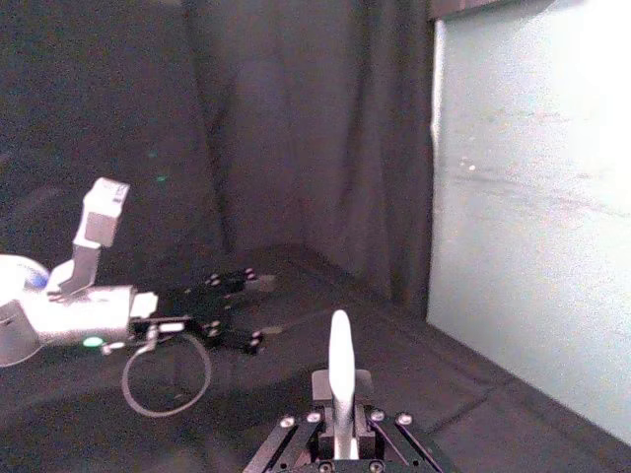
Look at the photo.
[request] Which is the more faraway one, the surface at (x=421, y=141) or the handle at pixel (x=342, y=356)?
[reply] surface at (x=421, y=141)
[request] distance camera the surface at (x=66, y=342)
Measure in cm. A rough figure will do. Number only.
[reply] 37
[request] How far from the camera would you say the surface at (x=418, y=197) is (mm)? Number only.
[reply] 871
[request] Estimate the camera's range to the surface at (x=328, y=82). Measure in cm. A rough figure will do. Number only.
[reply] 80
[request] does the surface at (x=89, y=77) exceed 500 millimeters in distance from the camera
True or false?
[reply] true
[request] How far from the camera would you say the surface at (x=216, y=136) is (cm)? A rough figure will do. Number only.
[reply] 78
